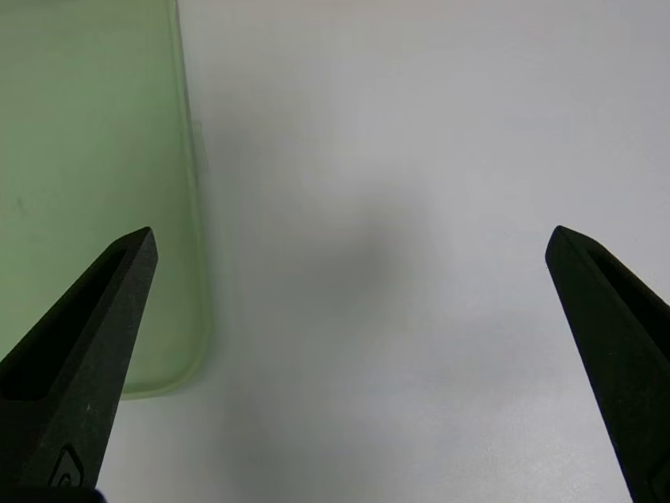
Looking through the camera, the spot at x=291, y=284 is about 26.3 cm away.
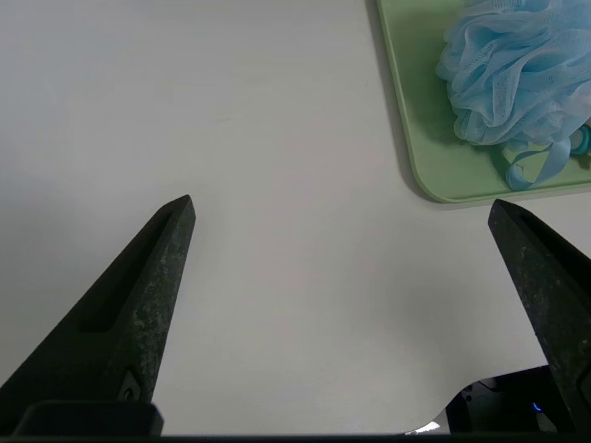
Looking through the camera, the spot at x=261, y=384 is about 28.7 cm away.
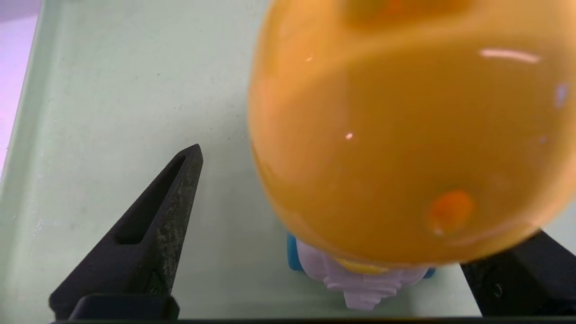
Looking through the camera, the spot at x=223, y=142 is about 15.7 cm away.
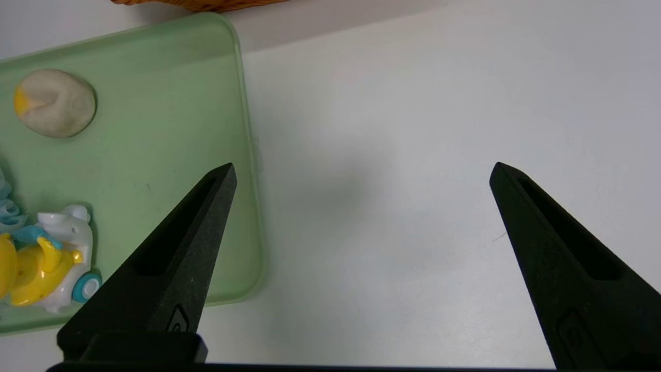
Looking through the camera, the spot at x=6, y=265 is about 23.0 cm away.
